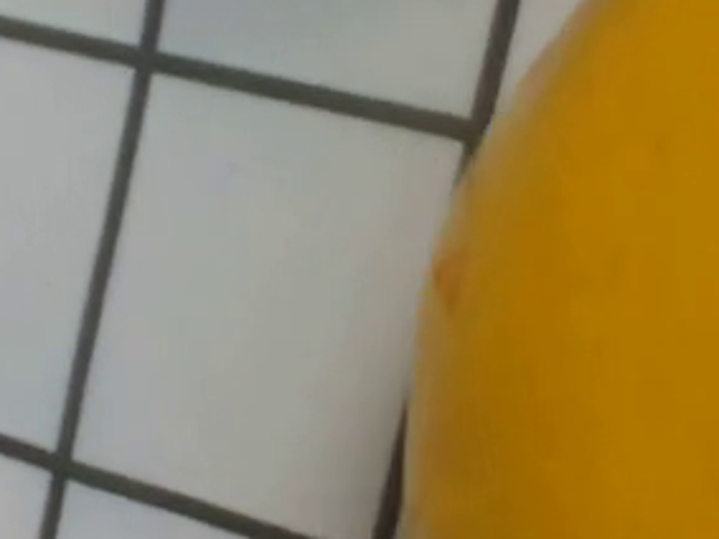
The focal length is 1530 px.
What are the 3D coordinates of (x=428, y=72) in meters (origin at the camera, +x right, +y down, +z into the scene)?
(0.008, -0.023, 0.180)

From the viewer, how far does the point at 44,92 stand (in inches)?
7.82

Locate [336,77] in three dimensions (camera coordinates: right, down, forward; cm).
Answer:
(-0.3, -2.3, 18.6)

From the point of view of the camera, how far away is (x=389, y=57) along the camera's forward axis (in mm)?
181

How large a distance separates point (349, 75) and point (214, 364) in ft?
0.129

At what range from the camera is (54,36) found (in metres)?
0.203

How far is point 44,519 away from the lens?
204 millimetres

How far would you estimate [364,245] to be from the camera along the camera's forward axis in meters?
0.183

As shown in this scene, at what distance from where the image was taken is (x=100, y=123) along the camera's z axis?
19.6cm

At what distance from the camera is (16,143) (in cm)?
20.0

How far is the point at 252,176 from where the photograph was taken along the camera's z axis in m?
0.188

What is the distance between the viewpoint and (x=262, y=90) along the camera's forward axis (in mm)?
192

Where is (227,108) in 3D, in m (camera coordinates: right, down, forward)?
(-0.016, -0.020, 0.192)

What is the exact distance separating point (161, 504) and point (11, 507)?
2.1 centimetres

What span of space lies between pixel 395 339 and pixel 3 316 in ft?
0.178

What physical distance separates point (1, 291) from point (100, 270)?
0.049 feet

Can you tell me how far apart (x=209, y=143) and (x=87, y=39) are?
0.082 feet
